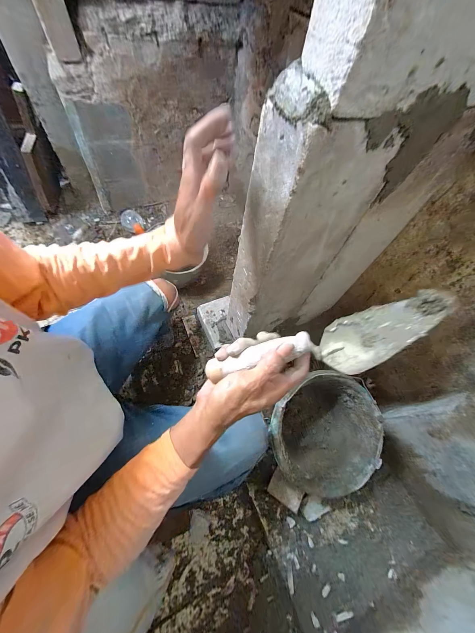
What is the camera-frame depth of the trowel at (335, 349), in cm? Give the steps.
Opposite edges: (207, 379), (454, 309)
True size across the line of sight ≈ 32.7 cm
Size in the image = sqrt((454 - 207)^2 + (379 - 309)^2) = 257 px
Focal length ≈ 230 px
Depth = focal length * true size / size in the image = 230 * 32.7 / 257 = 29.3 cm
